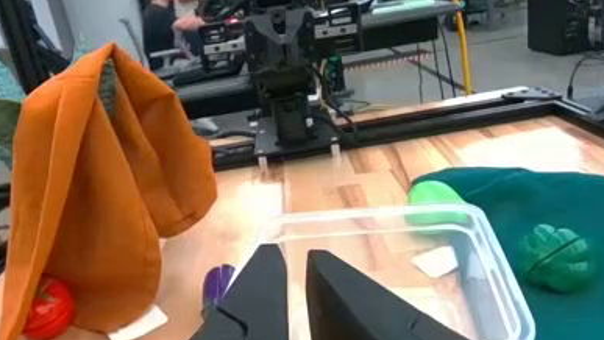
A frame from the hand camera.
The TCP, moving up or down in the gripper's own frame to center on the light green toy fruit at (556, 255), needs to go 11.6 cm down.
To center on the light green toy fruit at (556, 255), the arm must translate right.
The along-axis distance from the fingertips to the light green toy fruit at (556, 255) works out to 21.9 cm.
